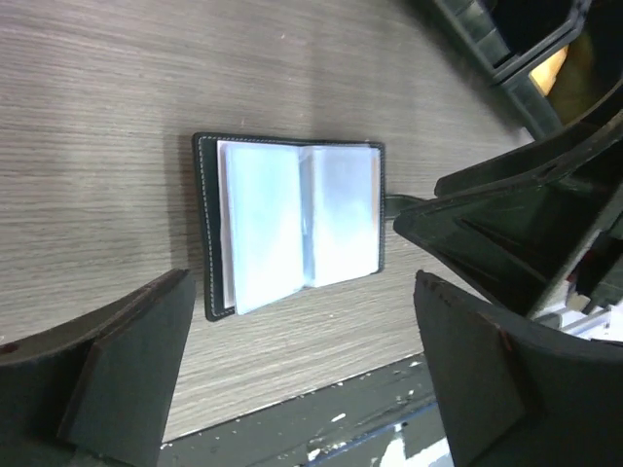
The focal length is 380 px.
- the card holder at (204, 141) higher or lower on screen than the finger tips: higher
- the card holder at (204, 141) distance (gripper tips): 4.1 inches
